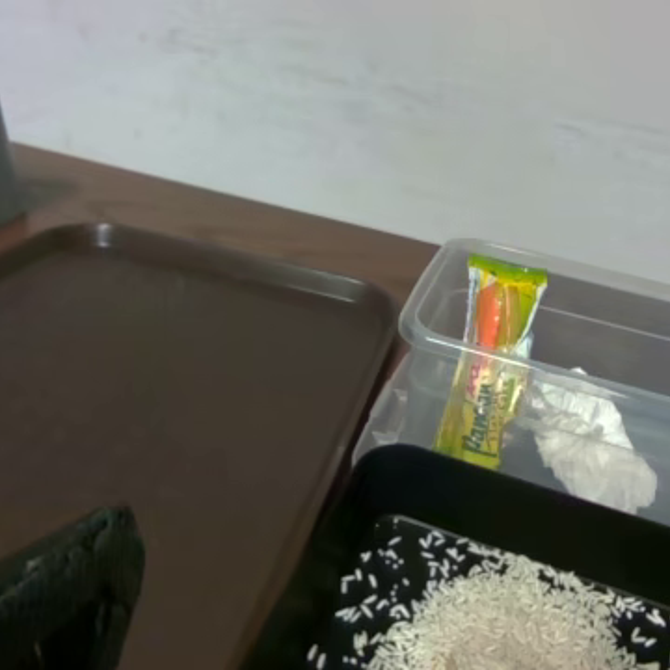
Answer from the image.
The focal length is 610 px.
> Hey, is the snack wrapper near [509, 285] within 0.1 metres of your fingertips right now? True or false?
false
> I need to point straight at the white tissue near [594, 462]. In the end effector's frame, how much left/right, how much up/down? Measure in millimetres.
right by 90 millimetres, down by 129 millimetres
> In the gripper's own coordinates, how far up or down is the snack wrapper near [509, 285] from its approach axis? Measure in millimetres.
down by 49 millimetres
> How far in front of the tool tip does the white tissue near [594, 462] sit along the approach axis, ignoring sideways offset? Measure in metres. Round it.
0.20 metres
